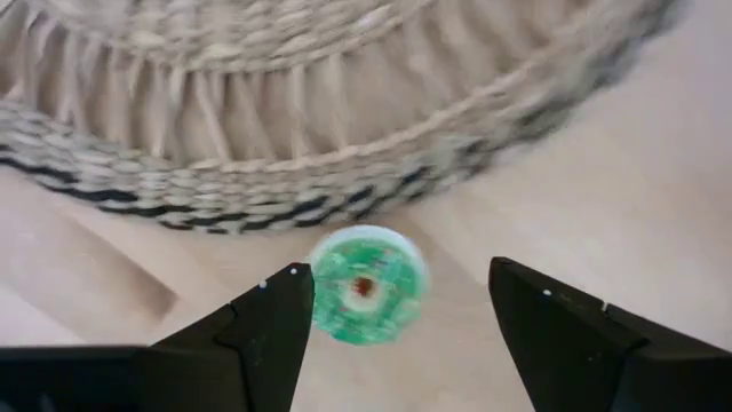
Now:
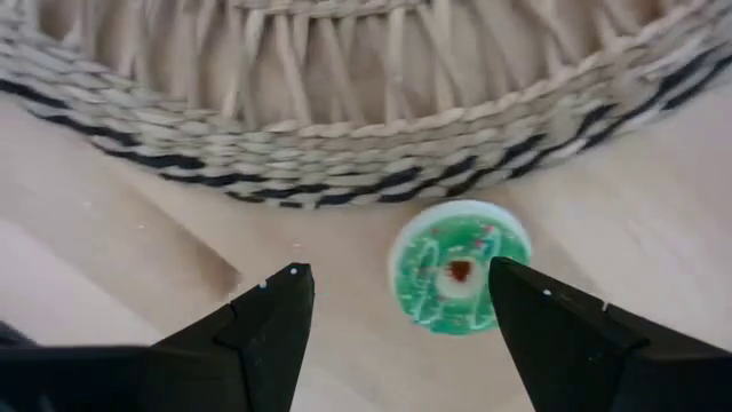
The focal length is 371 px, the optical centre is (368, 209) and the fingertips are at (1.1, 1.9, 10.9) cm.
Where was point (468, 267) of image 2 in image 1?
[370, 284]
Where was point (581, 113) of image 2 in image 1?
[461, 148]
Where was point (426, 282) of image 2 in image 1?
[332, 295]
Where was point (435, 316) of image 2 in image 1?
[340, 326]
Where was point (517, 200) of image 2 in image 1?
[416, 222]
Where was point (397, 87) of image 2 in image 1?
[301, 129]
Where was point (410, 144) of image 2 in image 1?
[316, 177]
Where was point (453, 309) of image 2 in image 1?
[357, 321]
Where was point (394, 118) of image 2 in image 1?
[300, 155]
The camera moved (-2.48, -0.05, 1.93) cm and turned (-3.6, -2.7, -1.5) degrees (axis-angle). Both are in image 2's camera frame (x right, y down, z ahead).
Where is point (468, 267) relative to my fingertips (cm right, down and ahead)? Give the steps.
Same point in image 1: (370, 284)
Lens distortion: small
With the camera's turn undone = (370, 284) rotated by (3.6, 2.7, 1.5) degrees = (386, 260)
Shift in x = 386 - 468 = -82 px
Pixels from centre = 386 - 368 = 18 px
Depth = (focal length · move right - pixels from centre · move ahead) / shift = (371 · (-2.48) - 18 · 1.93) / (-82) = (-920.08 - 34.74) / (-82) = -954.82 / (-82) = 11.6 cm
Right of the camera = (x - centre x) · depth / focal length = (468 - 368) · 11.6 / 371 = 3.1 cm
Down from the camera = (y - centre y) · depth / focal length = (267 - 209) · 11.6 / 371 = 1.8 cm
From the fingertips = (right, down, depth) - fingertips = (3.1, 1.8, 11.6) - (1.1, 1.9, 10.9) = (2.0, -0.1, 0.7) cm
Between the fingers? maybe
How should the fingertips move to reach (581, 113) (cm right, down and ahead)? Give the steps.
Same point in image 1: (461, 148)
Lens distortion: small
With the camera's turn undone = (461, 148) rotated by (3.6, 2.7, 1.5) degrees = (483, 126)
Shift in x = 483 - 581 = -98 px
Pixels from centre = 483 - 368 = 115 px
Depth = (focal length · move right - pixels from centre · move ahead) / shift = (371 · (-2.48) - 115 · 1.93) / (-98) = (-920.08 - 221.95) / (-98) = -1142.03 / (-98) = 11.7 cm
Right of the camera = (x - centre x) · depth / focal length = (581 - 368) · 11.7 / 371 = 6.7 cm
Down from the camera = (y - centre y) · depth / focal length = (113 - 209) · 11.7 / 371 = -3.0 cm
From the fingertips = (right, down, depth) - fingertips = (6.7, -3.0, 11.7) - (1.1, 1.9, 10.9) = (5.6, -4.9, 0.8) cm
Between the fingers? no
